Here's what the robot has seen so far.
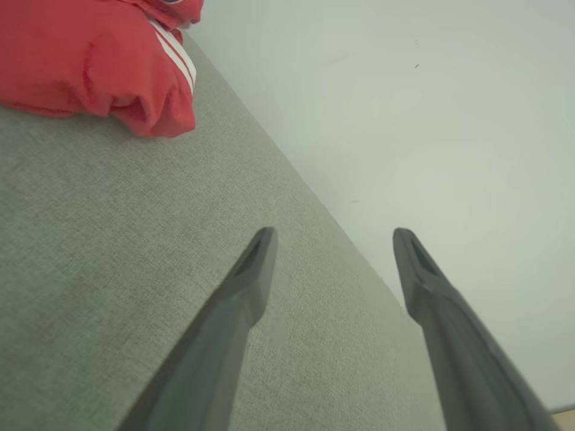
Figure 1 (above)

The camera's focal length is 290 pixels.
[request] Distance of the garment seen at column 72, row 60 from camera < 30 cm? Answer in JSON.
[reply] {"value": true}
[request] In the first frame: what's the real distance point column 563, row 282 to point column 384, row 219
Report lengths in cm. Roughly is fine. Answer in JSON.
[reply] {"value_cm": 56}
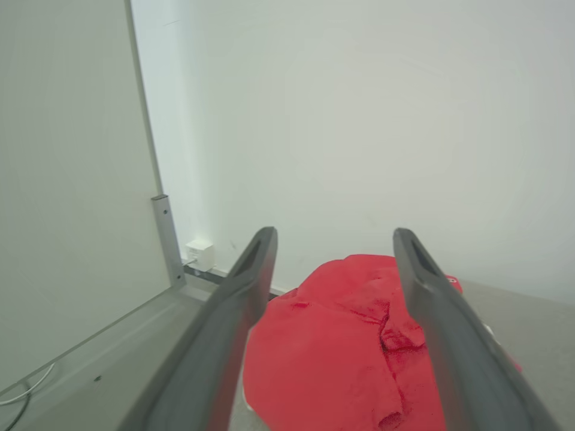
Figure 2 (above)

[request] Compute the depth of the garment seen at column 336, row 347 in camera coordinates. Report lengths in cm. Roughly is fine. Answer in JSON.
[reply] {"value_cm": 28}
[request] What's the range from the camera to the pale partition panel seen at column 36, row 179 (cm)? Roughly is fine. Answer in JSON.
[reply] {"value_cm": 65}
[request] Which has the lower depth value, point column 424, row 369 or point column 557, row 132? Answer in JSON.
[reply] {"value": "point column 424, row 369"}
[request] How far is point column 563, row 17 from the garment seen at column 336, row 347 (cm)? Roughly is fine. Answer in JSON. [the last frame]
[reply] {"value_cm": 64}
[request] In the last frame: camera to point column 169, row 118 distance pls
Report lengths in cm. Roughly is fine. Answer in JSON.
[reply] {"value_cm": 86}
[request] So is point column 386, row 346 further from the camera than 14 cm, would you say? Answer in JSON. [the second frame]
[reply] {"value": true}
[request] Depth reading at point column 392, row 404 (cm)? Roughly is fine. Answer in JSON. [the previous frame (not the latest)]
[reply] {"value_cm": 34}
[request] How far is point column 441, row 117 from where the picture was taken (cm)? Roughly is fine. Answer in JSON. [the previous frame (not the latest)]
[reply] {"value_cm": 55}
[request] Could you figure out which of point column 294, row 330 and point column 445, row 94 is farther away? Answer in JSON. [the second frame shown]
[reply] {"value": "point column 445, row 94"}
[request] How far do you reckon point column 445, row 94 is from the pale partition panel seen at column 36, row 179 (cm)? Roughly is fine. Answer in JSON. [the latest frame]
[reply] {"value_cm": 86}
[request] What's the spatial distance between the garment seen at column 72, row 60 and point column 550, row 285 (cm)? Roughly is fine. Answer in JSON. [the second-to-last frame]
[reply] {"value_cm": 105}
